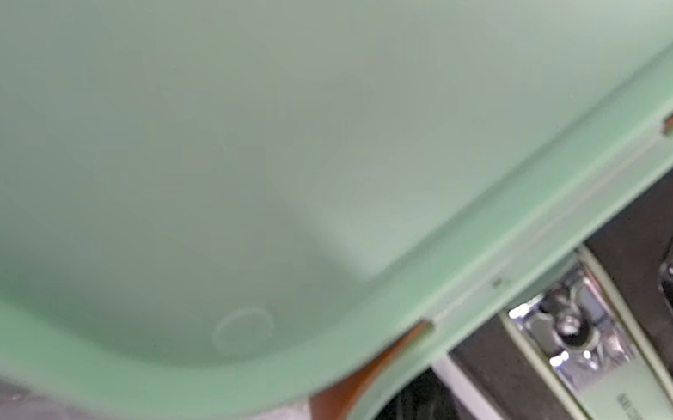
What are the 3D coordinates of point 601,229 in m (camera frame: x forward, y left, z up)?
(0.097, -0.046, -0.003)

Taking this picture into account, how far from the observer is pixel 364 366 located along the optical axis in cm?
9.4

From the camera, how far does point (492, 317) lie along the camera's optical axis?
0.327 ft

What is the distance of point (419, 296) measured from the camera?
0.292ft

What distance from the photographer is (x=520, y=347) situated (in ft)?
0.341

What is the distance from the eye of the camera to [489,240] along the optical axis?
86 millimetres

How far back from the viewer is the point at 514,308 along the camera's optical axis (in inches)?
3.93

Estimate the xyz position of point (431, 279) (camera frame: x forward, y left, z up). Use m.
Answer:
(0.089, -0.015, -0.009)

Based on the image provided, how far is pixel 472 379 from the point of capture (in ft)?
0.346

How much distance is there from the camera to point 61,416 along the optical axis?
0.104 meters

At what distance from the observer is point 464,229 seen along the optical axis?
8.8 centimetres
